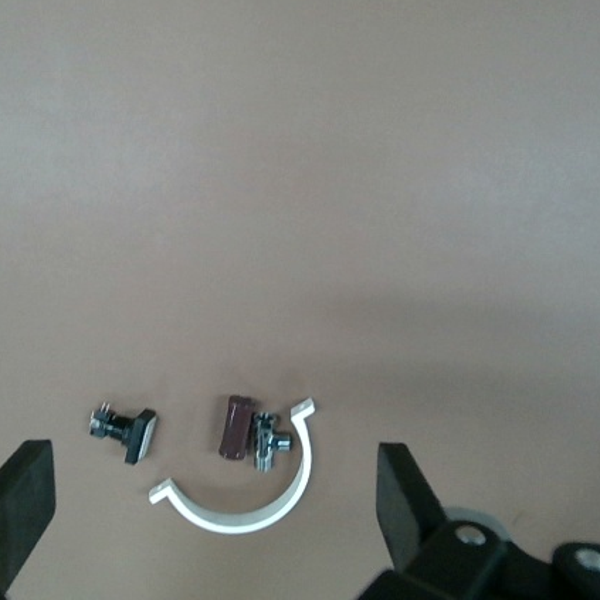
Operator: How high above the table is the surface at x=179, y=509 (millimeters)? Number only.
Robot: 22
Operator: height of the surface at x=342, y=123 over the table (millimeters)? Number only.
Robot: 0
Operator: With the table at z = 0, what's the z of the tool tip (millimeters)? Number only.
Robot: 413
